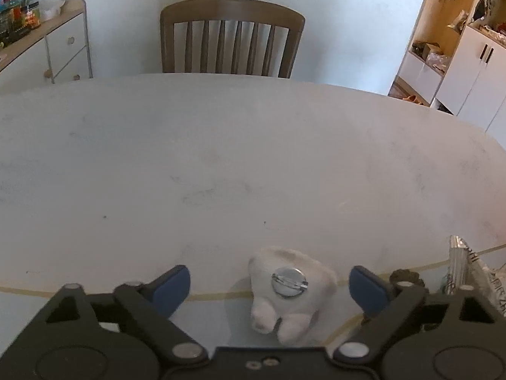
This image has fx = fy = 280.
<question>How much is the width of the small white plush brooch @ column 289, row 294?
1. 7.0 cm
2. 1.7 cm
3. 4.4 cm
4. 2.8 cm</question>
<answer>3. 4.4 cm</answer>
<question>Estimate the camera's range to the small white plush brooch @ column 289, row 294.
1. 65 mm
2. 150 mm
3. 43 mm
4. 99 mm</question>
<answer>2. 150 mm</answer>
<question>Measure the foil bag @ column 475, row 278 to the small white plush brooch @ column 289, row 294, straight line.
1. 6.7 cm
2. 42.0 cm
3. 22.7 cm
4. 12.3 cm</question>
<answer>4. 12.3 cm</answer>
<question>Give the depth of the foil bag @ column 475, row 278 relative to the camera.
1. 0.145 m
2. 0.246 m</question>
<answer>1. 0.145 m</answer>
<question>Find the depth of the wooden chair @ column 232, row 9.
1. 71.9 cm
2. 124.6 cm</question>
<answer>1. 71.9 cm</answer>
